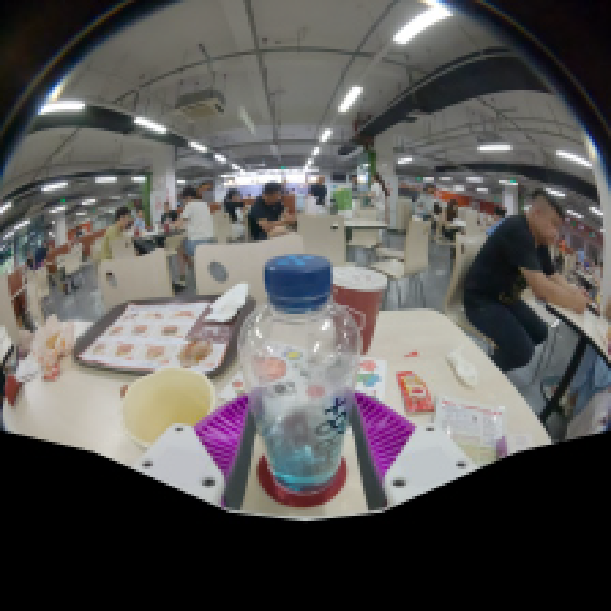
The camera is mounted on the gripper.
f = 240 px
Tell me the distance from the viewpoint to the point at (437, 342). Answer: approx. 0.40 m
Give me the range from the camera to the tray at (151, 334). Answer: approx. 0.41 m
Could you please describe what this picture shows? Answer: A clear plastic bottle with a blue cap stands between the purple-ridged jaws of a gripper at a table holding cups and a tray, while people sit at other tables in a large dining hall.
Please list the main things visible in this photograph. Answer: Bottle, cups, tray, tables, chairs, people, ceiling lights
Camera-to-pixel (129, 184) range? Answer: approx. 5.23 m
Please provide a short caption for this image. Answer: A gripper is positioned around a clear bottle on a table in a busy dining hall.
